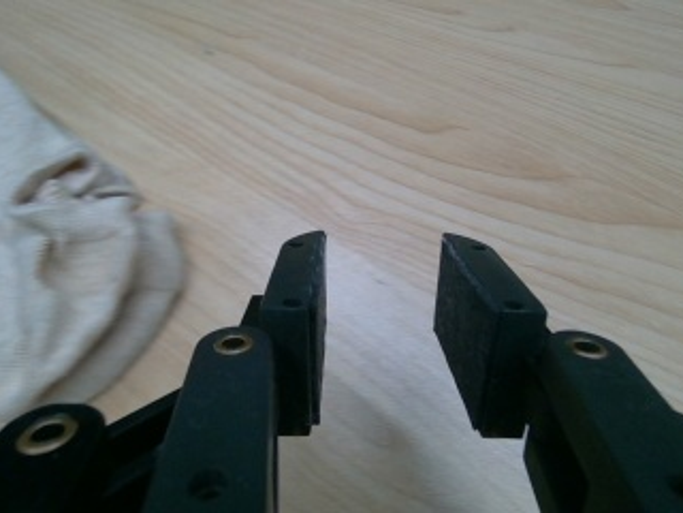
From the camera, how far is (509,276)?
85 mm

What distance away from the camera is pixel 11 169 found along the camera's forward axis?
0.597 ft

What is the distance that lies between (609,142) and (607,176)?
0.023 m

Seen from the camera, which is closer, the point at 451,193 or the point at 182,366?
the point at 182,366

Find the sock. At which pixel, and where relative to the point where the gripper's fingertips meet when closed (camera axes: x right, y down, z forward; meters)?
[1,266], offset (-0.120, -0.005, 0.038)

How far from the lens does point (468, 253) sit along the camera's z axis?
9.5cm

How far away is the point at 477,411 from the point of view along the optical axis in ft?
0.266

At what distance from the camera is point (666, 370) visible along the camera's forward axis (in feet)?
0.448

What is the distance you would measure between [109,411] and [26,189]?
0.099 meters

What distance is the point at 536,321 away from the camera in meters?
0.074

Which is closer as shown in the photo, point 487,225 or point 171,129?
point 487,225

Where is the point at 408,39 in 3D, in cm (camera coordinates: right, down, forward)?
(3.7, -11.7, 25.0)

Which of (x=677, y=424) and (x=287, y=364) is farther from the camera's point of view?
(x=287, y=364)

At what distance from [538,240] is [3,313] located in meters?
0.176

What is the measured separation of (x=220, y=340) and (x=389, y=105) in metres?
0.171

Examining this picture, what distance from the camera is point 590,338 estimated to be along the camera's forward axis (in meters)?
0.072

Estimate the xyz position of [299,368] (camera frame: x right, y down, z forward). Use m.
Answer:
(-0.007, 0.018, 0.076)

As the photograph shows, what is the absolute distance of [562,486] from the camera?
0.213 ft
